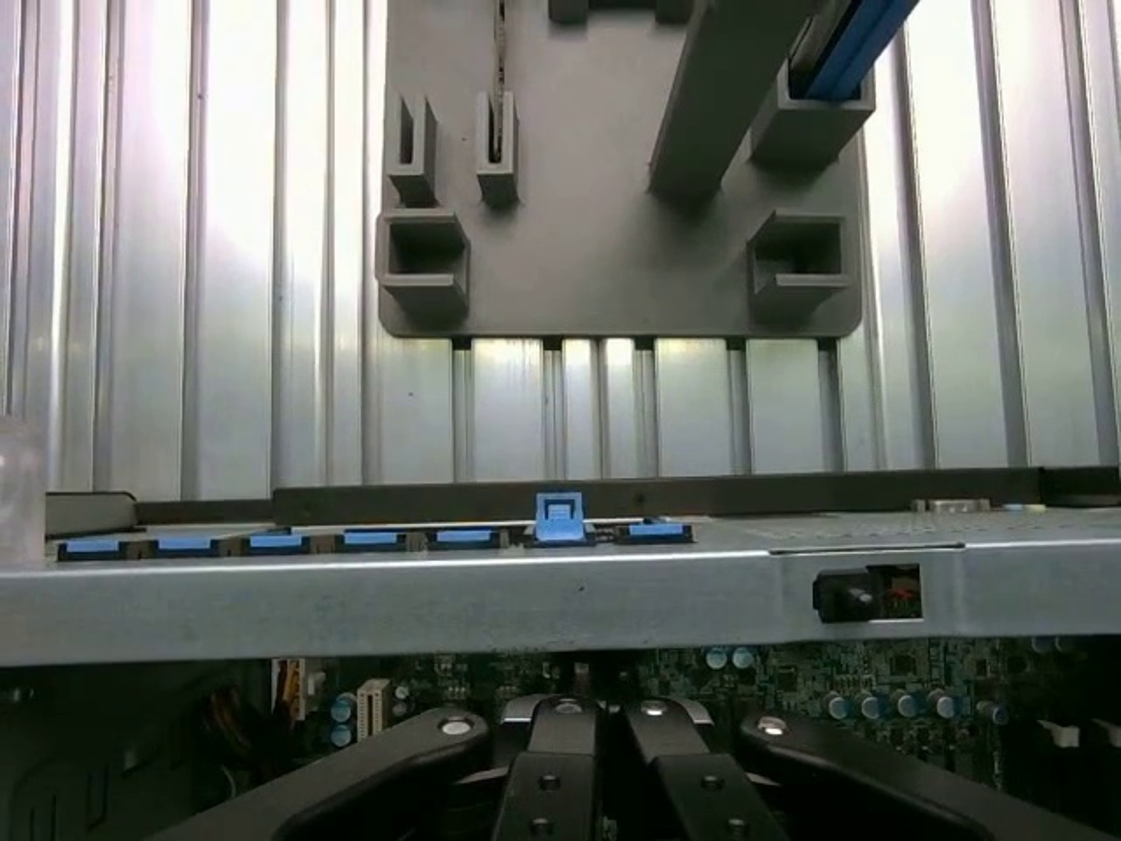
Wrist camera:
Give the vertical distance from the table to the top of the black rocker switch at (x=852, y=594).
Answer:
182 mm.
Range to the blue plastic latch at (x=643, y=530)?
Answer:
149 mm.
